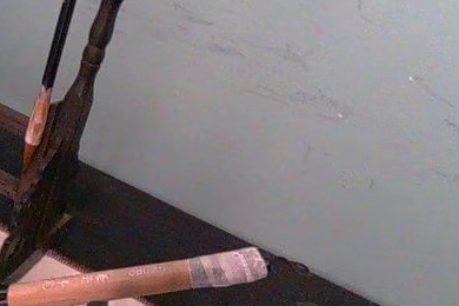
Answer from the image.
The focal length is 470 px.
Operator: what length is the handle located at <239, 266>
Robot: roughly 11.2 centimeters
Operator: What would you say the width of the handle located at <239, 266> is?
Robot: roughly 1.2 centimeters
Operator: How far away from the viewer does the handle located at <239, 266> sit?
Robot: roughly 20.1 centimeters
